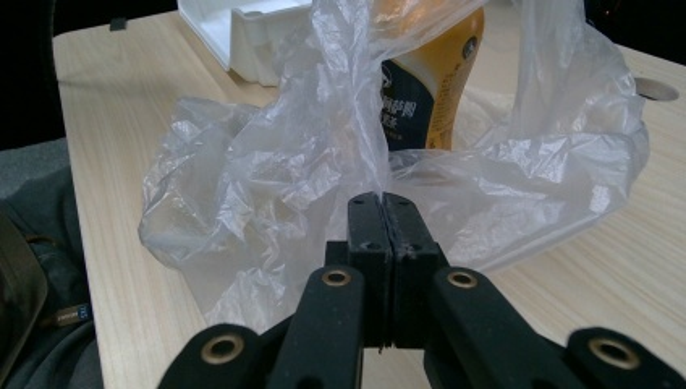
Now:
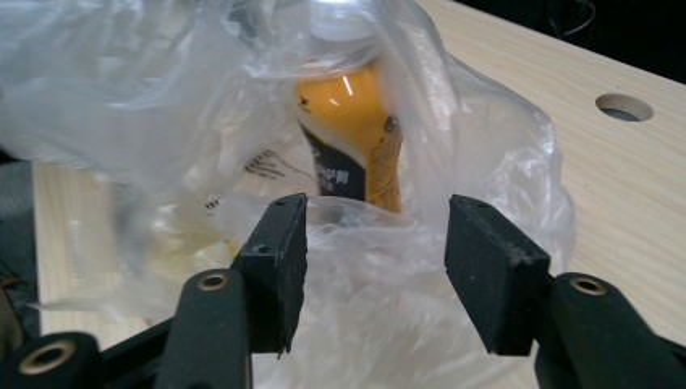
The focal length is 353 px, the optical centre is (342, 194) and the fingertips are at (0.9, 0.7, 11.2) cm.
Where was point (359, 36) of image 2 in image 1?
out of view
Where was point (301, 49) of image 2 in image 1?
out of view
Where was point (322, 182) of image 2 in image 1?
[385, 118]
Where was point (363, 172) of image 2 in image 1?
[431, 104]
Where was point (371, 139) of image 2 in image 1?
[448, 65]
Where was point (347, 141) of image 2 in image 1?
[425, 67]
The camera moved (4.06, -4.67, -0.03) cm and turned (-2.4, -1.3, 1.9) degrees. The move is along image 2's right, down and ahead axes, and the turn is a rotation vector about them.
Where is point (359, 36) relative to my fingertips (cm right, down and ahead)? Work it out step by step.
Same point in image 1: out of view, so can't triangulate
Depth by eye ≈ 15.1 cm
Right of the camera = (x - centre x) · depth / focal length = (359 - 342) · 15.1 / 353 = 0.7 cm
Down from the camera = (y - centre y) · depth / focal length = (36 - 194) · 15.1 / 353 = -6.8 cm
From the fingertips = (right, down, depth) - fingertips = (0.7, -6.8, 15.1) - (0.9, 0.7, 11.2) = (-0.2, -7.5, 3.9) cm
Between the fingers? no
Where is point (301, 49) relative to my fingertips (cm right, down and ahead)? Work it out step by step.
Same point in image 1: out of view, so can't triangulate
Depth by eye ≈ 16.1 cm
Right of the camera = (x - centre x) · depth / focal length = (301 - 342) · 16.1 / 353 = -1.9 cm
Down from the camera = (y - centre y) · depth / focal length = (49 - 194) · 16.1 / 353 = -6.6 cm
From the fingertips = (right, down, depth) - fingertips = (-1.9, -6.6, 16.1) - (0.9, 0.7, 11.2) = (-2.8, -7.3, 4.9) cm
Between the fingers? no
